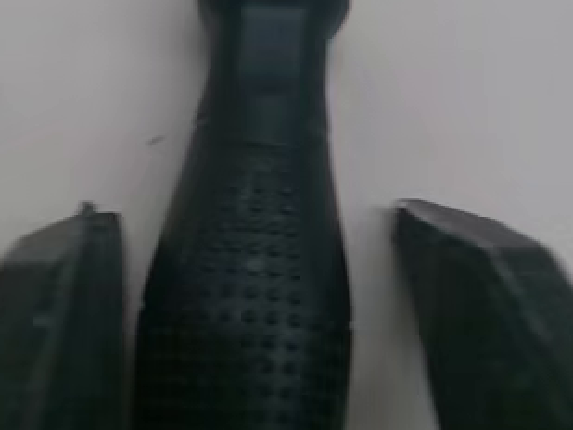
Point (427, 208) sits 3.7 inches from the camera.
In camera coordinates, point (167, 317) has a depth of 3.1 inches.
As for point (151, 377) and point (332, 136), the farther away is point (332, 136).
